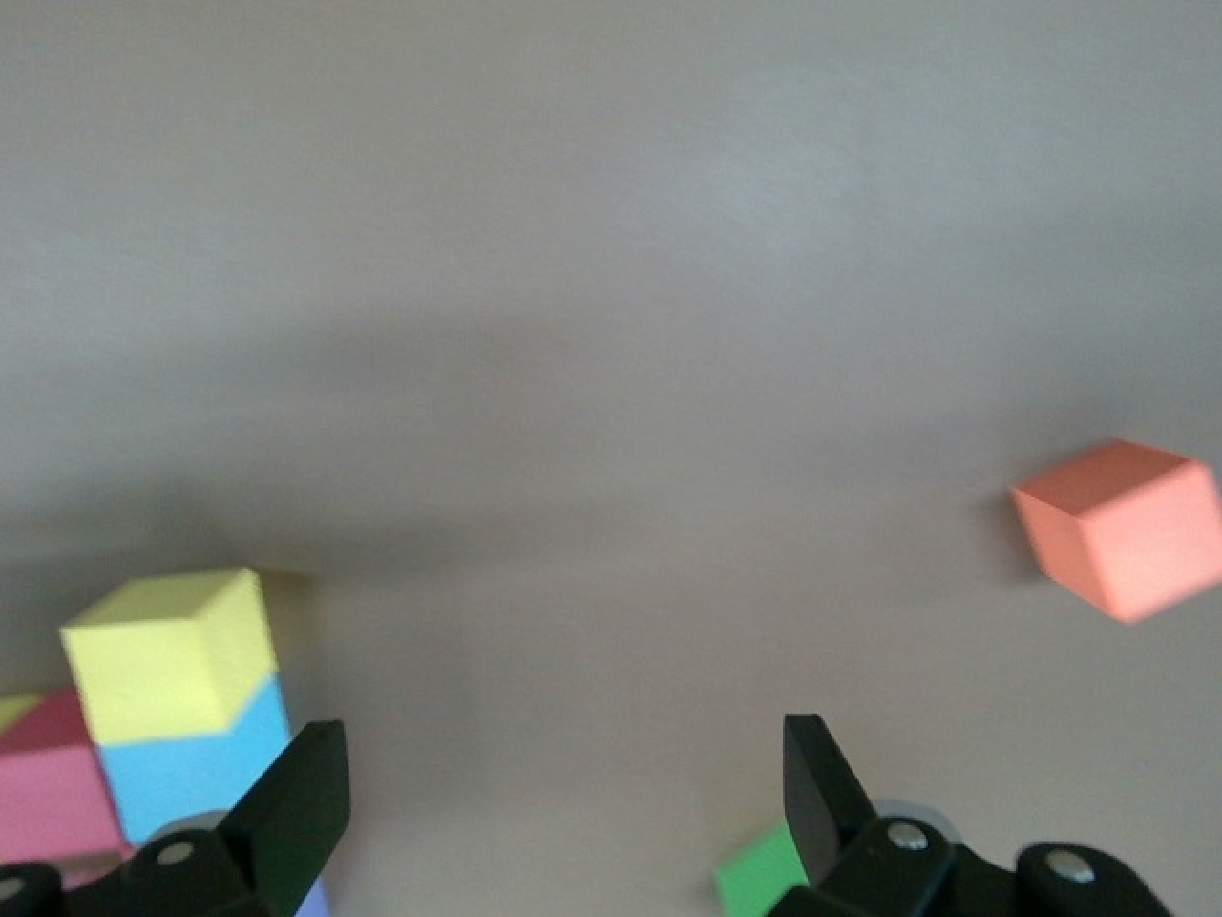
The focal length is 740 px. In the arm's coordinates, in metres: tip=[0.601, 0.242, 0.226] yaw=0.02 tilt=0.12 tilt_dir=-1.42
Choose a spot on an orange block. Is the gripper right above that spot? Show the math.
Orange block: pixel (1123, 526)
Spot straight below the gripper: (583, 473)
Offset right in the image ≈ 0.259 m
Offset up in the image ≈ -0.017 m
Image right, in the arm's axes = (cos(yaw), sin(yaw)) = (cos(0.02), sin(0.02)) = (1.000, 0.020)
Image up, in the arm's axes = (-sin(yaw), cos(yaw)) = (-0.020, 1.000)
Move = offset right × image right + offset up × image up = 0.259 × (1.000, 0.020) + (-0.017) × (-0.020, 1.000) = (0.259, -0.012) m
Goal = tip + move = (0.601, 0.242) + (0.259, -0.012) = (0.860, 0.230) m
Length of the move = √(0.259² + (-0.012)²) = 0.259 m
Lined up (within 0.02 m)? 0.259 ≥ 0.02, so no
